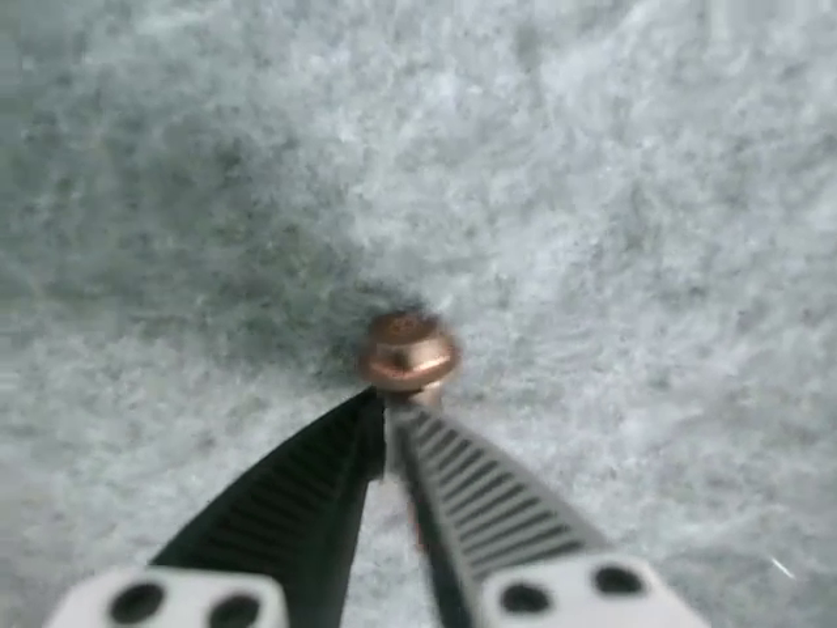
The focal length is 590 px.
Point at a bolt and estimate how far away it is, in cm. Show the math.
Position in the image: (409, 352)
Endpoints: (361, 352), (459, 352)
Size in pixels = 459 - 361 = 98 px
Physical size ≈ 1.9 cm
Depth = focal length * physical size / size in pixels = 590 * 1.9 / 98 = 11.4 cm
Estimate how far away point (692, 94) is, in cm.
9.1
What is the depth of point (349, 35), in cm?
8.6
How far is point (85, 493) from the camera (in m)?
0.137
